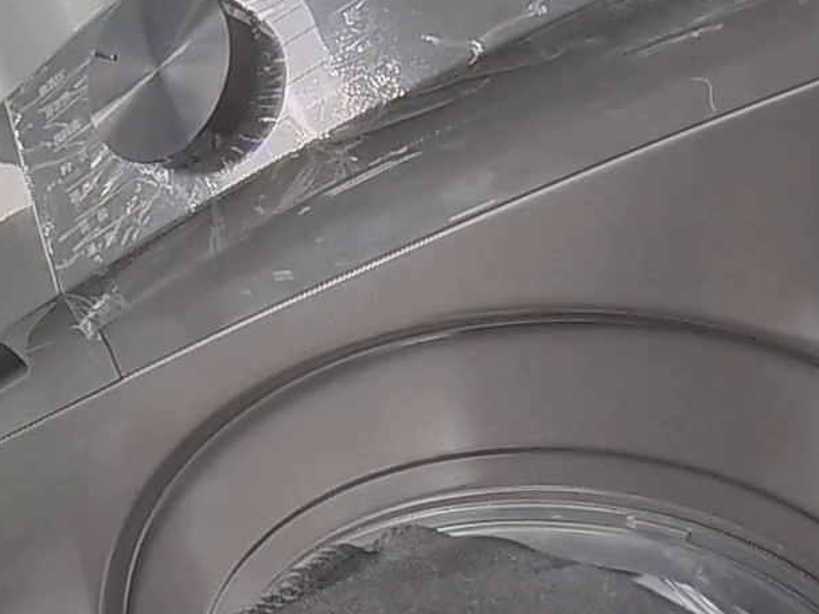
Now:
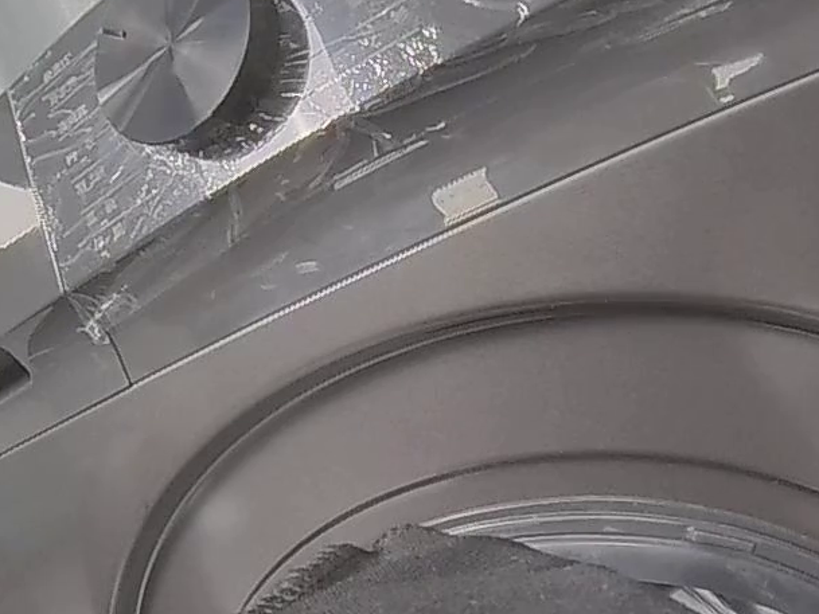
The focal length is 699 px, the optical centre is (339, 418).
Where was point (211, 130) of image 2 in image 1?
[195, 150]
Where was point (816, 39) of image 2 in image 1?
[750, 75]
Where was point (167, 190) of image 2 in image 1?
[155, 202]
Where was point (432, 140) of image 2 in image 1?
[397, 162]
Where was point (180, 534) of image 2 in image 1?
[167, 515]
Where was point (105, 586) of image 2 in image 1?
[97, 563]
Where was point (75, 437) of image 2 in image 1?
[70, 425]
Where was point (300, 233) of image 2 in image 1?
[276, 244]
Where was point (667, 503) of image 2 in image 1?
[610, 493]
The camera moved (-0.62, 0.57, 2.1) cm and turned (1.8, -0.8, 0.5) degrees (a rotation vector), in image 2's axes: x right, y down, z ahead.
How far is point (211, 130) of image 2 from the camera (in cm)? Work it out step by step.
In image 1: (195, 150)
Lens distortion: too large to triangulate
Depth by eye: about 18.5 cm
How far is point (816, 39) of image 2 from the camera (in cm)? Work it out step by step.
In image 1: (750, 75)
Lens distortion: too large to triangulate
Depth by eye: about 13.3 cm
